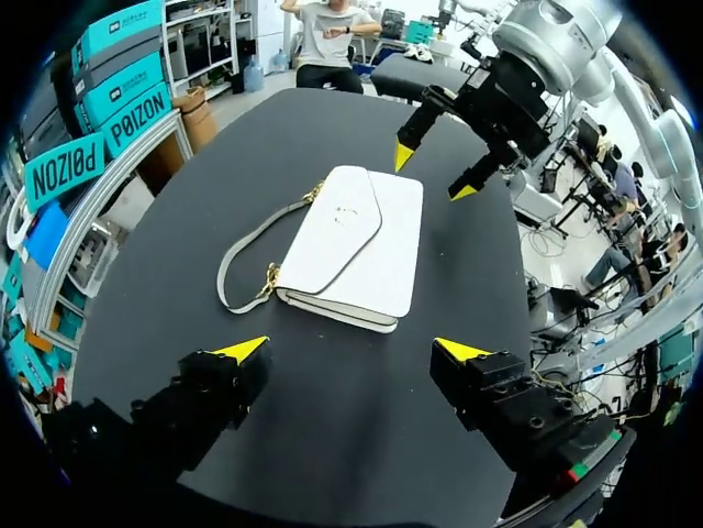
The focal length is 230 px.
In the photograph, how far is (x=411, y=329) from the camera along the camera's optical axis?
0.26 meters

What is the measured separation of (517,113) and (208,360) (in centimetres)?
26.3

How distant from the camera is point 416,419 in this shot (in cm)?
20.2

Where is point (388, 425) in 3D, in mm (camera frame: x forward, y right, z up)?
(199, 39, -171)

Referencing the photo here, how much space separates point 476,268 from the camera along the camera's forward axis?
0.31 meters

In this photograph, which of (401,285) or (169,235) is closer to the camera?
(401,285)

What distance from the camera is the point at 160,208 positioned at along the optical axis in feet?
1.03

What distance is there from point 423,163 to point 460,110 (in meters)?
0.25

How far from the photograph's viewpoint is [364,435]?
19.2cm

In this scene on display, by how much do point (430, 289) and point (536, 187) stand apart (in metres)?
1.83

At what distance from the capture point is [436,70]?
3.625 feet

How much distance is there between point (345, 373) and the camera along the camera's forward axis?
0.738ft

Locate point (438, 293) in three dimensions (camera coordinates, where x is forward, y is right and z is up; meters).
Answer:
(0.281, 0.112, -0.040)

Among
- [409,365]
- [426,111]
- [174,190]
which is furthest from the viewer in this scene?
[174,190]

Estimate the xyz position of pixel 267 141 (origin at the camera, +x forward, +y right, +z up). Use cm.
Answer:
(42.3, -17.7, 25.4)

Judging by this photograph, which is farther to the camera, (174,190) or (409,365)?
(174,190)

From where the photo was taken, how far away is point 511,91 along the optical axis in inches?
4.90

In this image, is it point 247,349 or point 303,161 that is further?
point 303,161

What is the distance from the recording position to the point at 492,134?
17.9 cm

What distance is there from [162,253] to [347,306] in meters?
0.30

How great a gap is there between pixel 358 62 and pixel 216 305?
4.74m

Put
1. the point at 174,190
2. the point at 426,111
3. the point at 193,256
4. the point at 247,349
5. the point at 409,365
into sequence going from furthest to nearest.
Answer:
1. the point at 174,190
2. the point at 193,256
3. the point at 409,365
4. the point at 426,111
5. the point at 247,349

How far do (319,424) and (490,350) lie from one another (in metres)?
0.22
